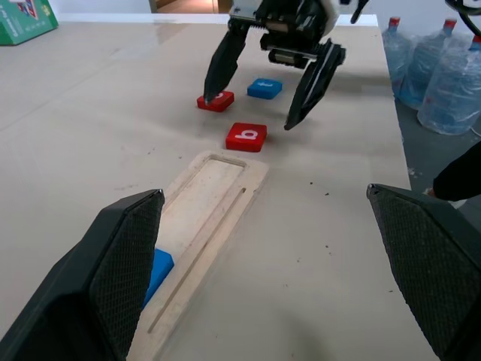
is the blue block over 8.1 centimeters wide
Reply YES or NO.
NO
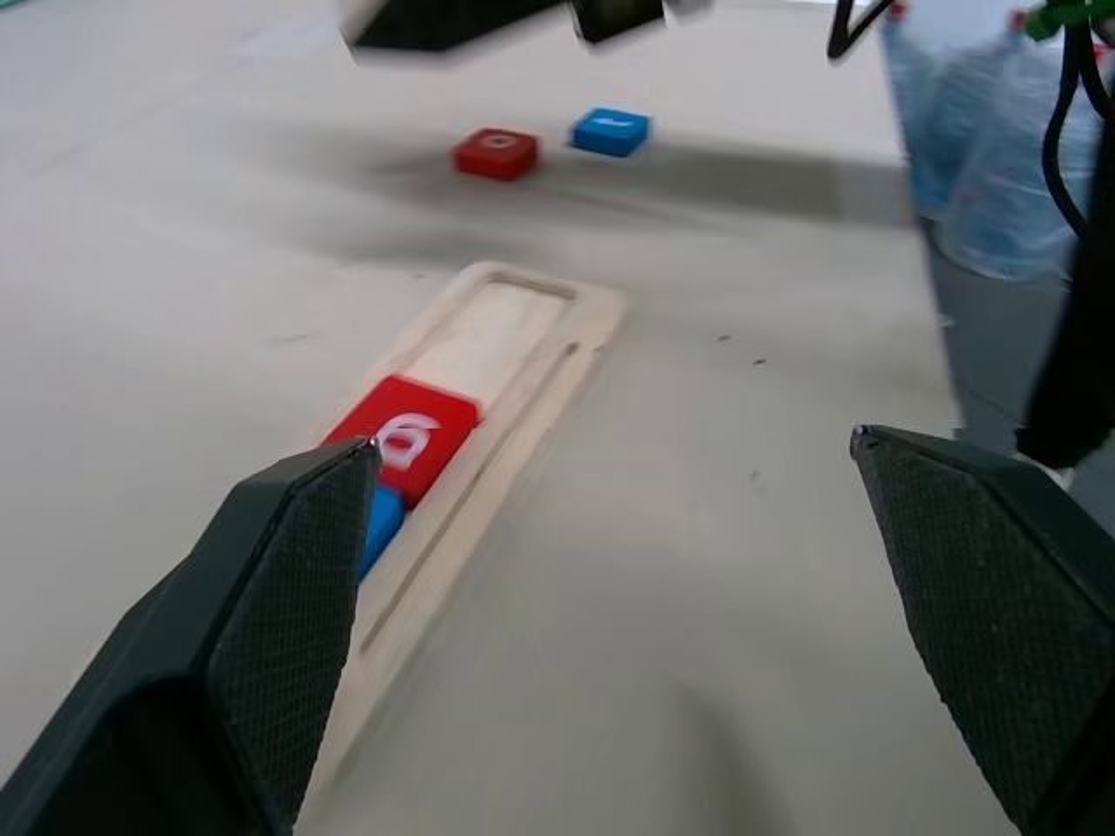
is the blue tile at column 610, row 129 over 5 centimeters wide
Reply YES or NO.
NO
